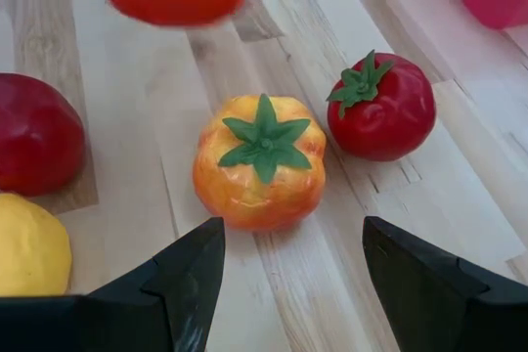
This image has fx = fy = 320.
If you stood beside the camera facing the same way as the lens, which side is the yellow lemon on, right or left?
Left.
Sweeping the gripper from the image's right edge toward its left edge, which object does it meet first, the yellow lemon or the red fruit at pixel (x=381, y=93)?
The red fruit.
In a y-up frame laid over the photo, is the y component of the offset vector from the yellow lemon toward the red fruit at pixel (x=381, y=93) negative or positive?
Positive.
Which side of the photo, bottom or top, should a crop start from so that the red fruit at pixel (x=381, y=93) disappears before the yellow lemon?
Top.
